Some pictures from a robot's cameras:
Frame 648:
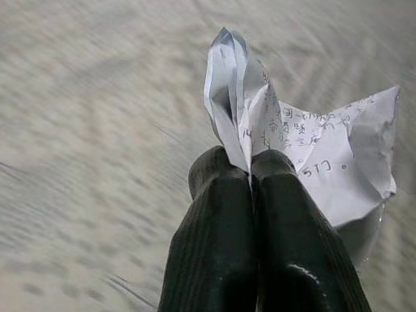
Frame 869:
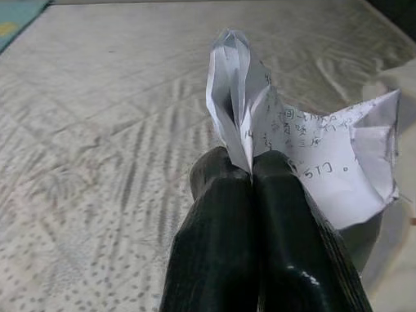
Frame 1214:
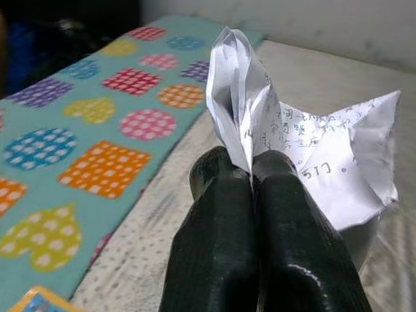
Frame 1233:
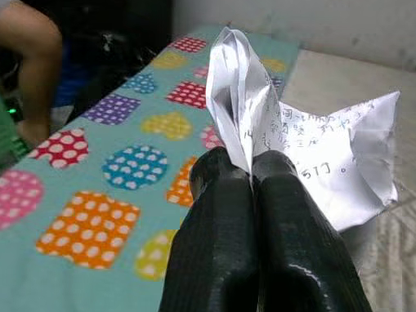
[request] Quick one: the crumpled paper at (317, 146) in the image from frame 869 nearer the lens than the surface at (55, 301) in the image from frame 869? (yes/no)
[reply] Yes
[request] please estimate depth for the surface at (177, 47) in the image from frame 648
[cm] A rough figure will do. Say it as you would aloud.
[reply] Forty centimetres
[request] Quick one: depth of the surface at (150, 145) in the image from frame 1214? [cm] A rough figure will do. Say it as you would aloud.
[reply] Seventy centimetres
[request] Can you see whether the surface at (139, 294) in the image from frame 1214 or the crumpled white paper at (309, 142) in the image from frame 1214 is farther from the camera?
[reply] The surface at (139, 294) in the image from frame 1214
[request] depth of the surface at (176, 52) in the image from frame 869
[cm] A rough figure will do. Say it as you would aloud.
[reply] Ninety-four centimetres
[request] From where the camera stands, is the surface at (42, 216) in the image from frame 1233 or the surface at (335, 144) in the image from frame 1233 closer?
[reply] The surface at (335, 144) in the image from frame 1233
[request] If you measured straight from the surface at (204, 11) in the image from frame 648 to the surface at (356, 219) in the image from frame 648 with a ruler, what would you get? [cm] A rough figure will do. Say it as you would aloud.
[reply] Forty-four centimetres
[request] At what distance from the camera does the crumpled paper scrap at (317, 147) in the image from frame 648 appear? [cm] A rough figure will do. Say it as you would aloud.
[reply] Thirteen centimetres
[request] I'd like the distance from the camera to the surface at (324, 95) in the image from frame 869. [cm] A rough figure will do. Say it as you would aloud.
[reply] Seventy-six centimetres
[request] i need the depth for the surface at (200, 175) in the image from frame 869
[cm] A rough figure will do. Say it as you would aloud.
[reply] Nine centimetres
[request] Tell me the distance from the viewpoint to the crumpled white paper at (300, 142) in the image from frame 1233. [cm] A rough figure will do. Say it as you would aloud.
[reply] Thirteen centimetres
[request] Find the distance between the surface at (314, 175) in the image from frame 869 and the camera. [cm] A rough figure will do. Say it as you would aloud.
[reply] Twelve centimetres
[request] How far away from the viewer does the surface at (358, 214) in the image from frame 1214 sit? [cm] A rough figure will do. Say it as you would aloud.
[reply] Eleven centimetres
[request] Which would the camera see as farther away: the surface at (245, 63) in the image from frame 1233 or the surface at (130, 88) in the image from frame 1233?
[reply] The surface at (130, 88) in the image from frame 1233
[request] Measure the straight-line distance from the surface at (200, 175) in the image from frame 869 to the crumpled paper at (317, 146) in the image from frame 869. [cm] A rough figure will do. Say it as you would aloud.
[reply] Five centimetres
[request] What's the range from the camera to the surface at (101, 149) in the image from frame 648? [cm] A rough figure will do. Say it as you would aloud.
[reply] Twenty-eight centimetres
